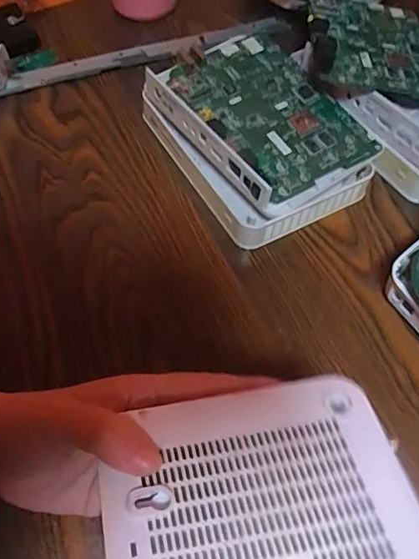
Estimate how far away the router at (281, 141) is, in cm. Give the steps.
Endpoints: (205, 51), (327, 214)
True span ≈ 16.7 cm
Span in pixels = √((327 − 205)² + (214 − 51)²) = 204 px
Focal length ≈ 490 px
Depth = focal length × true span ÷ span in pixels = 490 × 16.7 ÷ 204 = 40.1 cm
